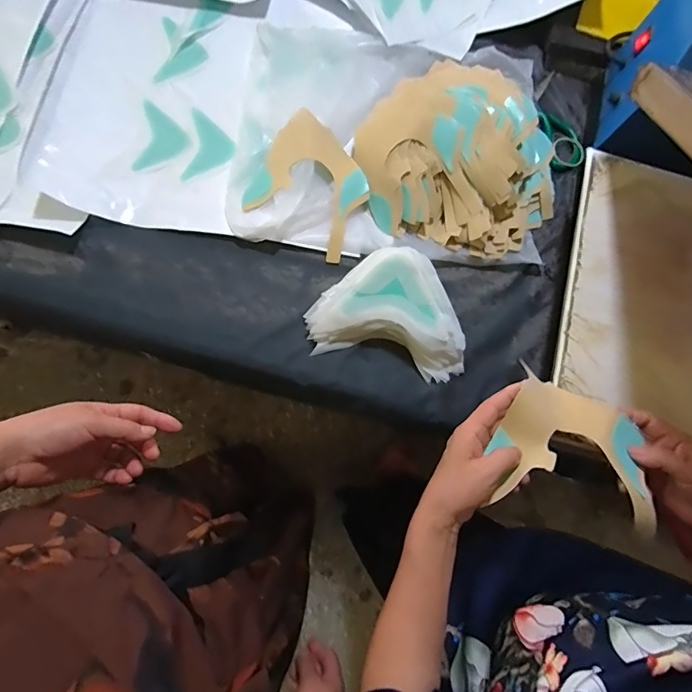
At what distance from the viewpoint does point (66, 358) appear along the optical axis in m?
1.302

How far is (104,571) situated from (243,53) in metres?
0.723

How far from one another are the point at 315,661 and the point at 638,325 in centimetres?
61.9

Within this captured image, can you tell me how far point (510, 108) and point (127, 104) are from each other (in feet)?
1.851

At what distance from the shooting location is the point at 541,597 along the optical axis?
1.263 ft

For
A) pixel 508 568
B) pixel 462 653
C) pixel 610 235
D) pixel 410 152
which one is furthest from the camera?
pixel 410 152

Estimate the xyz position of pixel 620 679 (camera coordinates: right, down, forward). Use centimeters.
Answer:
(17.5, 21.2, 27.9)

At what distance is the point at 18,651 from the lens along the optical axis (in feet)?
0.679

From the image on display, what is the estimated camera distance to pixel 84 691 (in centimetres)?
21.6

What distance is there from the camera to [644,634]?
12.39 inches

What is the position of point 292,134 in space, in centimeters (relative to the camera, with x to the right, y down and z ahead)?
(-7.7, -30.4, 63.1)

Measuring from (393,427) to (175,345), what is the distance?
2.828ft

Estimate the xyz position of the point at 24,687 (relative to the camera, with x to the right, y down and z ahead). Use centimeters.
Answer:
(-14.5, 15.4, 19.8)

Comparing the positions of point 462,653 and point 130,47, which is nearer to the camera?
point 462,653

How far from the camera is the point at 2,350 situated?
1.294 meters

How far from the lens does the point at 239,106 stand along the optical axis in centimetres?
67.9

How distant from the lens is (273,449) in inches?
52.24

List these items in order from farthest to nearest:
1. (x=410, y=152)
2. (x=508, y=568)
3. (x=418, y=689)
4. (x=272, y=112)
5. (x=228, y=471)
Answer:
(x=228, y=471)
(x=272, y=112)
(x=410, y=152)
(x=508, y=568)
(x=418, y=689)

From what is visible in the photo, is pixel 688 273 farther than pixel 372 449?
No

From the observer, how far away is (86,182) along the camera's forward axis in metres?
0.635

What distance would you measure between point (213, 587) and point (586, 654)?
1.022 feet

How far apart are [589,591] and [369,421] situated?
1.029 meters

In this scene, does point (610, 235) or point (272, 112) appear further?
point (272, 112)
